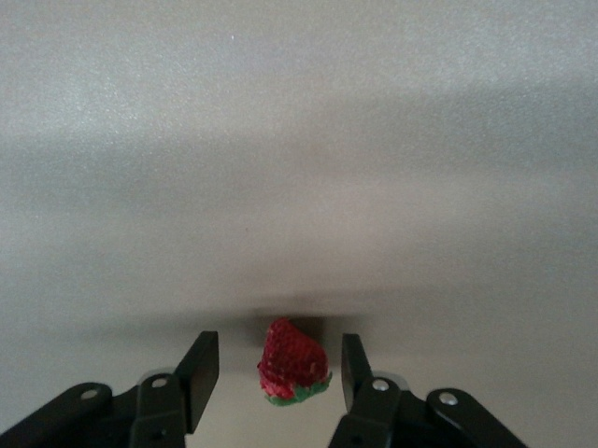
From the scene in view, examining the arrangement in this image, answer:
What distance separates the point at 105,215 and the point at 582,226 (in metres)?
0.204

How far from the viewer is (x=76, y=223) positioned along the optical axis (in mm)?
163

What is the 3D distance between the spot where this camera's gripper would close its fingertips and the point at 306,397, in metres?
0.019

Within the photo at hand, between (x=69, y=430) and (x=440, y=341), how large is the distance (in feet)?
0.478

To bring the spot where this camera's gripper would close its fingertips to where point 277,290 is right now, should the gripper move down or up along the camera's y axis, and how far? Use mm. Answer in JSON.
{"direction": "up", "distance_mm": 34}

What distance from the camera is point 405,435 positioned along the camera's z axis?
10.5 centimetres

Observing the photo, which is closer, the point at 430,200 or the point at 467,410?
the point at 467,410

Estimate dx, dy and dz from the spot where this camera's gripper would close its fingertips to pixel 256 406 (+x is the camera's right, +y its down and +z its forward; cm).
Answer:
(-1.3, 3.0, 2.3)

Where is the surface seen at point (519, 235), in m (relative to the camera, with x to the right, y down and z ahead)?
(0.092, 0.003, 0.151)

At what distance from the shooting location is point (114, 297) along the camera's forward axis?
17.3 centimetres

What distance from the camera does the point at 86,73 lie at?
144mm

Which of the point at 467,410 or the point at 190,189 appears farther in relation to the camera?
the point at 190,189

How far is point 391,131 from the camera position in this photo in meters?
0.142

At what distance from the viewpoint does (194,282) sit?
168 mm

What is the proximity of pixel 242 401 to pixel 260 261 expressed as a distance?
7.9cm

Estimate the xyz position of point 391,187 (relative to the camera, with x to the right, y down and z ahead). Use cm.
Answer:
(3.7, -1.7, 14.9)

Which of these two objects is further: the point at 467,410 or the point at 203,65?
the point at 203,65

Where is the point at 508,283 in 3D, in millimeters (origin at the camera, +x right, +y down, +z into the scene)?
(91, 24, 157)

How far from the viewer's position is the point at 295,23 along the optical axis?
0.438 ft

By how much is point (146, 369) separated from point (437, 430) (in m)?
0.145

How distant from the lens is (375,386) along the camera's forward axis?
11.3cm

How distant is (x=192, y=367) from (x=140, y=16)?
132mm

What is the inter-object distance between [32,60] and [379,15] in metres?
0.137

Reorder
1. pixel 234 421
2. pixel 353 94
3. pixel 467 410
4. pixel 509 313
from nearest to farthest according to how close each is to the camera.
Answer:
pixel 467 410 → pixel 353 94 → pixel 509 313 → pixel 234 421

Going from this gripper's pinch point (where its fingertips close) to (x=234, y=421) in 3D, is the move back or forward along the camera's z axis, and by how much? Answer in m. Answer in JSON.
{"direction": "forward", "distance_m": 0.026}

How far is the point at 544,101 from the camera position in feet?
0.443

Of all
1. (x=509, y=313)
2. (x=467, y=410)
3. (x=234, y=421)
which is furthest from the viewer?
(x=234, y=421)
